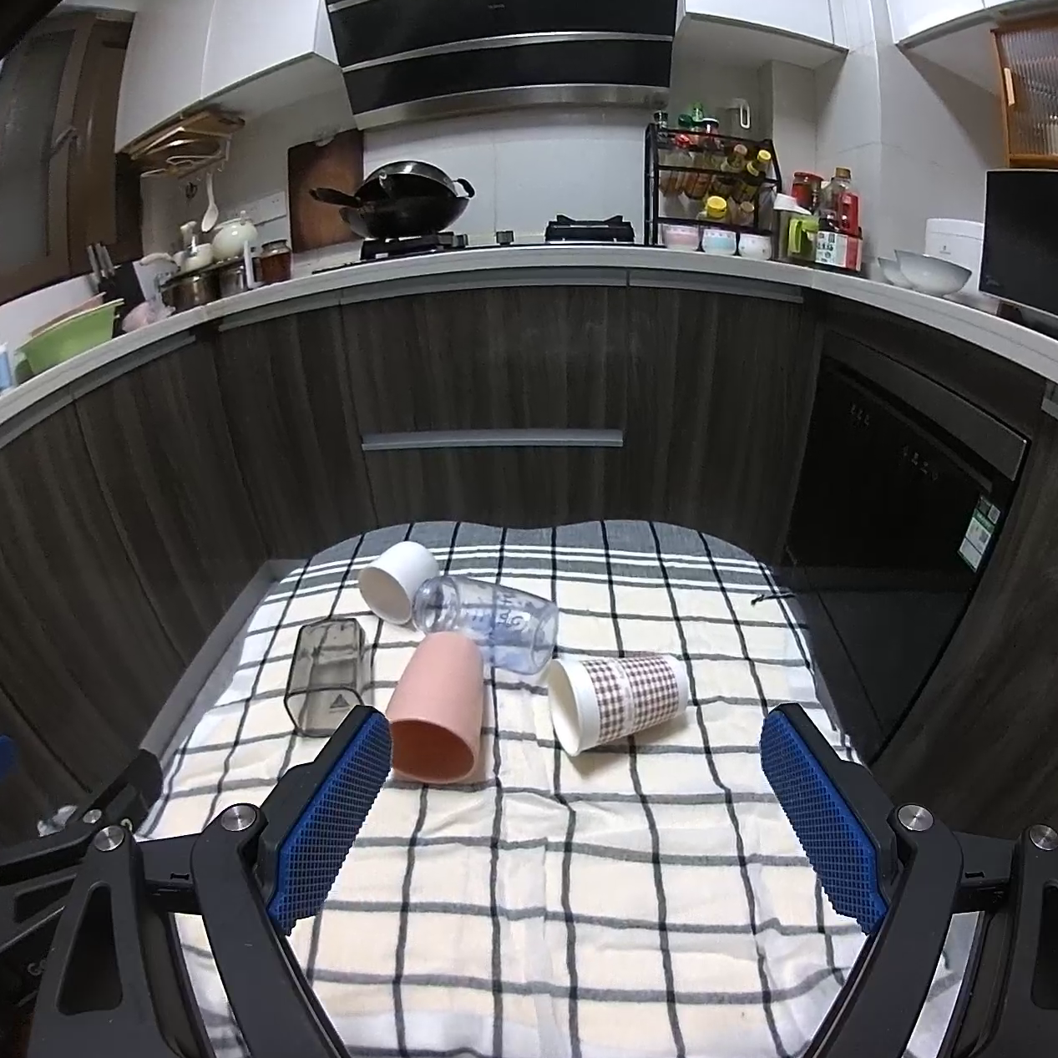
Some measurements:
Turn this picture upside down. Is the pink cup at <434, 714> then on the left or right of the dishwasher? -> Right.
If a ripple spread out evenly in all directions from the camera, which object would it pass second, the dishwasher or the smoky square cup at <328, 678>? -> The dishwasher.
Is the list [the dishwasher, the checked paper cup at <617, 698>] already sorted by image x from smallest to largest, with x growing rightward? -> No.
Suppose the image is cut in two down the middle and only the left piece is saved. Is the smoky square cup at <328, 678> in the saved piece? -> Yes.
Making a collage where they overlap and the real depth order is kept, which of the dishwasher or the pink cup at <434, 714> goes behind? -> The dishwasher.
